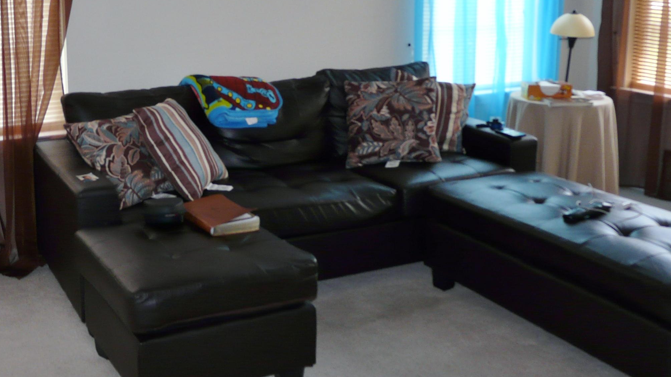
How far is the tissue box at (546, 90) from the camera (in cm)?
417.1
